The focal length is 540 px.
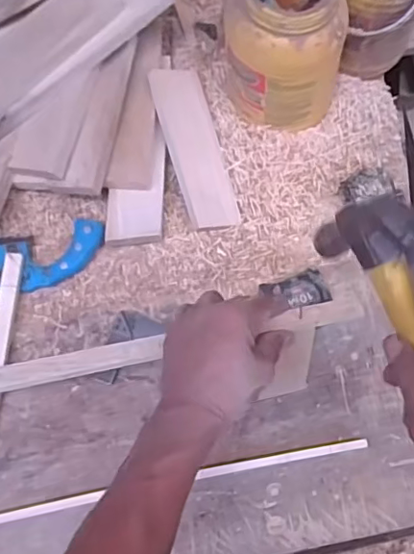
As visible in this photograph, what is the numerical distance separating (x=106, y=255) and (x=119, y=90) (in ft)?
0.740

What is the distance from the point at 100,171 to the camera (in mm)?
752

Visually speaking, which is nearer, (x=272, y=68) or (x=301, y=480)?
(x=301, y=480)

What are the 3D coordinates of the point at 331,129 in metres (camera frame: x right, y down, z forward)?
(0.194, -0.226, 0.841)

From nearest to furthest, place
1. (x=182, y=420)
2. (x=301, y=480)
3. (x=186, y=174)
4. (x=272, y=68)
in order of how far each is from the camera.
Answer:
1. (x=182, y=420)
2. (x=301, y=480)
3. (x=272, y=68)
4. (x=186, y=174)

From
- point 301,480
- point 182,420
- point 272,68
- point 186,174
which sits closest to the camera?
point 182,420

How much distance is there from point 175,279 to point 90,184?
16.7cm

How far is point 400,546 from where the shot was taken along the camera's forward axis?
1.250 meters

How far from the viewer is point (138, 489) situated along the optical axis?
0.344m

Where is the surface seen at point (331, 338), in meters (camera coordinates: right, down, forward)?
(0.170, 0.083, 0.715)

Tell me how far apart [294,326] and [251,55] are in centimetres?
38.6

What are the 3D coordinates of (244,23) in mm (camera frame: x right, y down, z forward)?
(49, -308, 693)

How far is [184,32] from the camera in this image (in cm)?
87.1

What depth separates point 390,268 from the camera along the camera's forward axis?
0.366 meters

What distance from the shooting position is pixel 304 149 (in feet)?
2.682

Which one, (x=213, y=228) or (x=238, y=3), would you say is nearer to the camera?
(x=238, y=3)

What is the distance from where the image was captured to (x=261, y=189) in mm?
813

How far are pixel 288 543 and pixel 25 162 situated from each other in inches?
23.42

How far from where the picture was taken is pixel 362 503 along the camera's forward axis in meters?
0.635

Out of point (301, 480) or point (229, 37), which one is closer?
point (301, 480)

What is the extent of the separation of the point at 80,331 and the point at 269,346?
0.361 metres

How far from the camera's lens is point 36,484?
680 millimetres

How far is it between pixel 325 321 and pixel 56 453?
390mm
